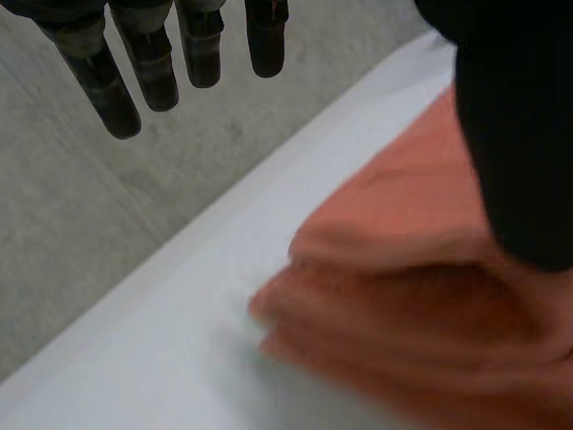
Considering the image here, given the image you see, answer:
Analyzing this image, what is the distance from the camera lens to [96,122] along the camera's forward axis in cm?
57.2

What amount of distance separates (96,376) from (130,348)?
3.4 centimetres

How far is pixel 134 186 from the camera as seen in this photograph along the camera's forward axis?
598mm

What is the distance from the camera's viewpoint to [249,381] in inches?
8.13

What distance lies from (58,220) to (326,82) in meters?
0.530

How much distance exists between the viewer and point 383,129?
0.424 metres

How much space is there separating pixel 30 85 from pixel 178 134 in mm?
208

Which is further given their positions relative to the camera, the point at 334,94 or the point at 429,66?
the point at 334,94

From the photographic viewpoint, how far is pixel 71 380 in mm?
354

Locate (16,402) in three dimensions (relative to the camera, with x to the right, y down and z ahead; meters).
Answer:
(-0.281, 0.195, 0.401)

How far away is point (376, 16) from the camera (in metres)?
0.841

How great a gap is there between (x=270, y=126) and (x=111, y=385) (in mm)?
521

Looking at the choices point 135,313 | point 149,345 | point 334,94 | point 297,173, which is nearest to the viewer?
point 149,345

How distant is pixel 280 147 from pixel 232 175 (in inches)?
4.23

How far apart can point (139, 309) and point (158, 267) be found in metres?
0.109

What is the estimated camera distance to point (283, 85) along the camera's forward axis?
0.729 metres

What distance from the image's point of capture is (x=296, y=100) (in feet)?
2.437

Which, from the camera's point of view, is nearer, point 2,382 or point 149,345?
point 149,345

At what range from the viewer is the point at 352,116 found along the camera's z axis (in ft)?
1.854

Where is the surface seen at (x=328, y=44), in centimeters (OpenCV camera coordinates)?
(8.2, -33.4, 78.0)

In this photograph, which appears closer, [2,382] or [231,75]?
[2,382]

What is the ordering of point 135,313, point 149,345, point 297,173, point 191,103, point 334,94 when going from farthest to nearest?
point 334,94 > point 191,103 > point 297,173 > point 135,313 > point 149,345

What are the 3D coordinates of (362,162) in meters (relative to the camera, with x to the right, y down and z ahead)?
(0.071, -0.049, 0.375)
